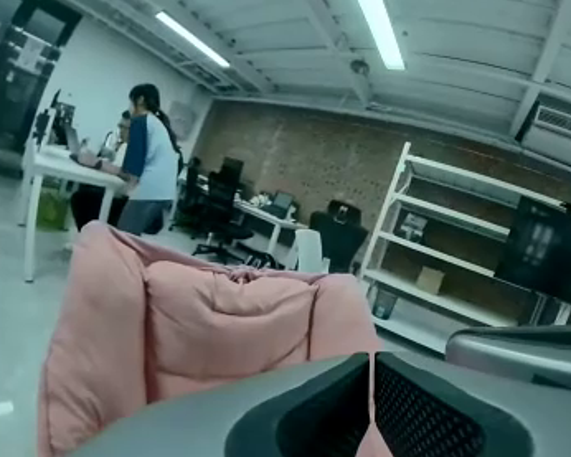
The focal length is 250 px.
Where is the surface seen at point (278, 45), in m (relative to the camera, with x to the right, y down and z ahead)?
(-0.241, -2.431, 3.008)

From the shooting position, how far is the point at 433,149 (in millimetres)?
2661

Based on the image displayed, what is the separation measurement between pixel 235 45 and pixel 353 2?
88.05 inches

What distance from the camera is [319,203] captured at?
11.447 feet

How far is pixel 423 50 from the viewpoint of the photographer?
1.887 metres

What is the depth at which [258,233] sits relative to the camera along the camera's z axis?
3505mm

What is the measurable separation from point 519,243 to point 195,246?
3.528m

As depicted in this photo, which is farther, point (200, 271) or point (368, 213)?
point (368, 213)

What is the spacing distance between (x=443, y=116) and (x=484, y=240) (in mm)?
1704

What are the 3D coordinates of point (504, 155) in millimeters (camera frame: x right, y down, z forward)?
(2517, -921, 2130)

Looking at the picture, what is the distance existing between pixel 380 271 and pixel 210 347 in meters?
2.601

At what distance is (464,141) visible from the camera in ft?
7.988

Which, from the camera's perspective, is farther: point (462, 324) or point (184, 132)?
point (184, 132)

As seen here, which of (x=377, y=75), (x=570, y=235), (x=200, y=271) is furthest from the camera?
(x=377, y=75)

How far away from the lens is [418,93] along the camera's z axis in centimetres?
263.0

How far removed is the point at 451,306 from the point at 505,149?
2026 millimetres

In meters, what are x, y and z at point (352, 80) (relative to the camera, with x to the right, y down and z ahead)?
(0.726, -1.864, 2.765)

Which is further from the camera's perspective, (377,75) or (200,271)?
(377,75)

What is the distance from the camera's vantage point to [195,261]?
20.36 inches

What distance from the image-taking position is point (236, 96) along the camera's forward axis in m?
4.698

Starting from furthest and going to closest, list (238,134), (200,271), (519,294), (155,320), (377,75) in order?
1. (238,134)
2. (377,75)
3. (519,294)
4. (200,271)
5. (155,320)

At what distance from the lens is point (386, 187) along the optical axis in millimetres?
2960

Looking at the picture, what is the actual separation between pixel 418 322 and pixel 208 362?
2.602 m
